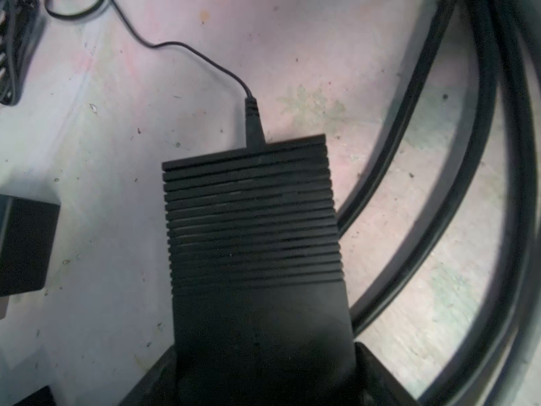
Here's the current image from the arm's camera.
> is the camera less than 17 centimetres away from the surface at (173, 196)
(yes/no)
yes
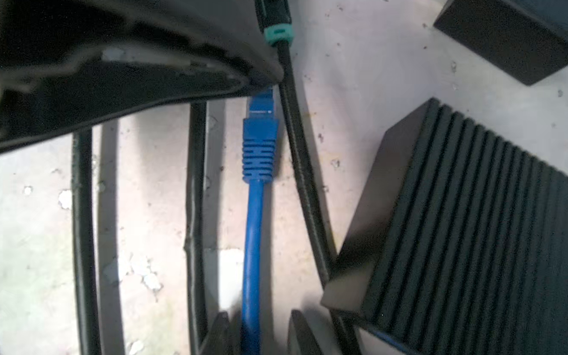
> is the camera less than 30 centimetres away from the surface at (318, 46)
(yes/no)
yes
